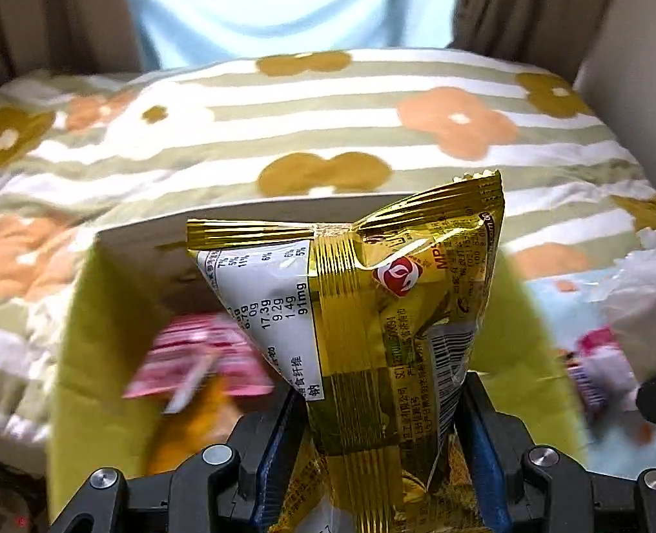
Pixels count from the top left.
Question: Give me the depth of pixel (82, 243). In inches, please.
Answer: 26.6 inches

Question: From the camera, how far is pixel (266, 303)? In inches, please.
Answer: 3.6 inches

Question: Camera distance of pixel (549, 119)? In inches, please.
Answer: 34.8 inches

Question: dist pixel (537, 418) to pixel (266, 303)? In inches, please.
Answer: 8.3 inches

